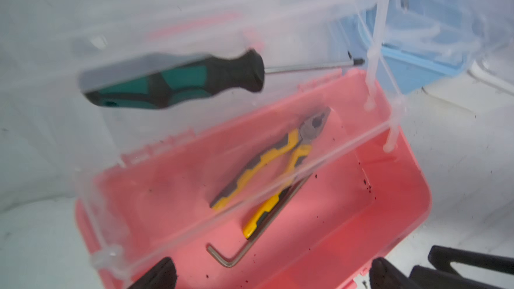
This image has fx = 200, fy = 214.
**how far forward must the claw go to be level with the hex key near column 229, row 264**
Estimated 0.075m.

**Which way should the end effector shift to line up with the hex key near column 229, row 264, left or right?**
Left, judging by the image.

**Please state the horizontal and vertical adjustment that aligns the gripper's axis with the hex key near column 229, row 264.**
Move 0.049m to the left and 0.099m down.

